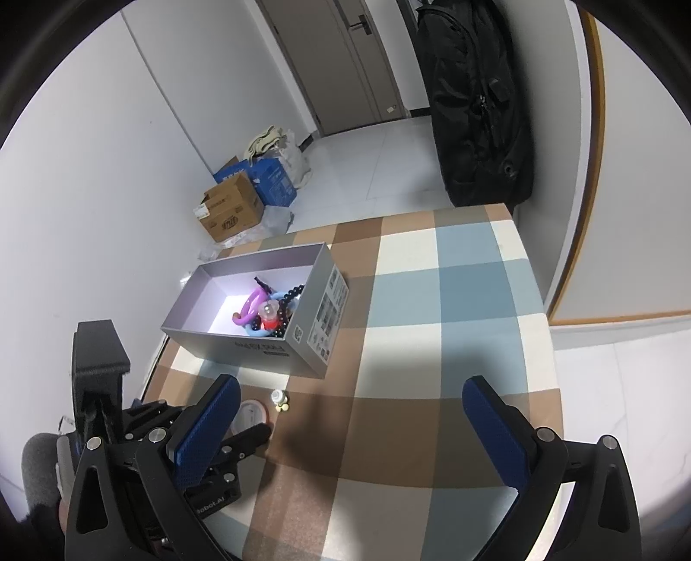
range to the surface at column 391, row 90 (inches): 68.6
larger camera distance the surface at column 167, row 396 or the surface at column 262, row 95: surface at column 262, row 95
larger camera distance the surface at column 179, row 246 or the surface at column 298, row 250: surface at column 179, row 246
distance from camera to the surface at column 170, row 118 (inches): 32.9
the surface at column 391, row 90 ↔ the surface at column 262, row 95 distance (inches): 42.2
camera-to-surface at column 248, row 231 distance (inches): 42.8
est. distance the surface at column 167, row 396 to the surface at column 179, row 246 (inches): 39.6
